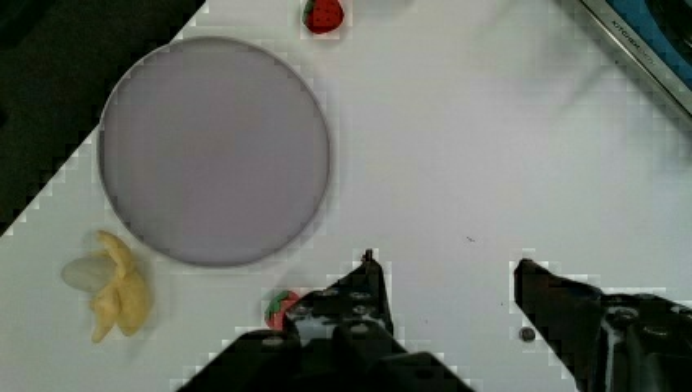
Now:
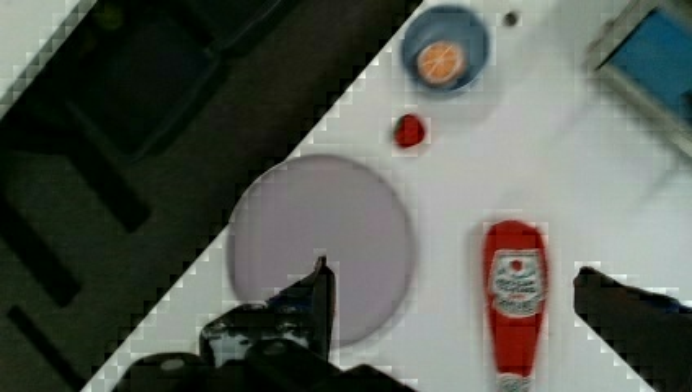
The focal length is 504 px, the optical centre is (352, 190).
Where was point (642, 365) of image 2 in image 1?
on the gripper
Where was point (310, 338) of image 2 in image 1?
on the gripper
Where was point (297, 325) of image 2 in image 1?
on the gripper
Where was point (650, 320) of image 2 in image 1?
on the gripper
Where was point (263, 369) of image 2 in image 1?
on the gripper
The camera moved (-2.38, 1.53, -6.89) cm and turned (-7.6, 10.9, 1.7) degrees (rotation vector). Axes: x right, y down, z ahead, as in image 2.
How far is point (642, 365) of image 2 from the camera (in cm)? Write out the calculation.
Match in image 1: it moves with the camera, so can't triangulate
Depth by eye ~ 13.3 cm
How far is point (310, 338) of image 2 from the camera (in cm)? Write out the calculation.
Match in image 1: it moves with the camera, so can't triangulate
Depth by eye ~ 11.3 cm
